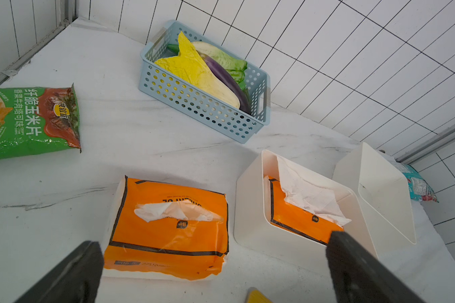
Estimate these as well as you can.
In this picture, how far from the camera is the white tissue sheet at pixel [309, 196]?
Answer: Around 38.0 cm
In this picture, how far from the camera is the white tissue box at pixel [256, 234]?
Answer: Around 33.6 cm
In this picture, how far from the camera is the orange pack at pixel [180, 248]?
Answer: Around 25.9 cm
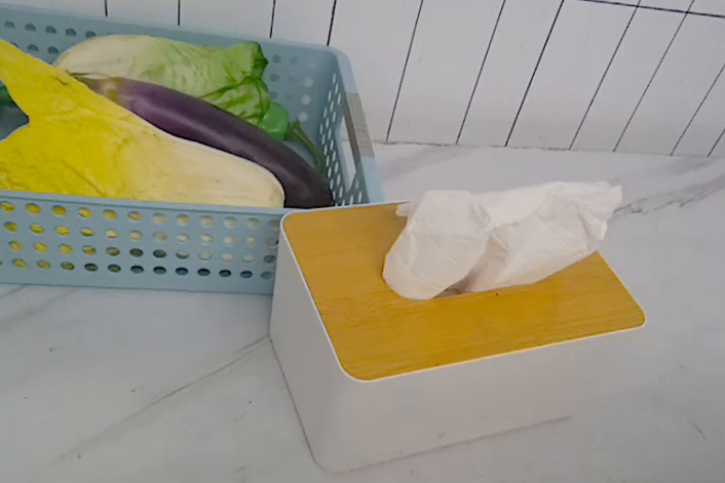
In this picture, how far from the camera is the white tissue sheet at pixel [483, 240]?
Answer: Around 37.6 cm
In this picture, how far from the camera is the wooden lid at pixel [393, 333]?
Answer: Around 38.2 cm
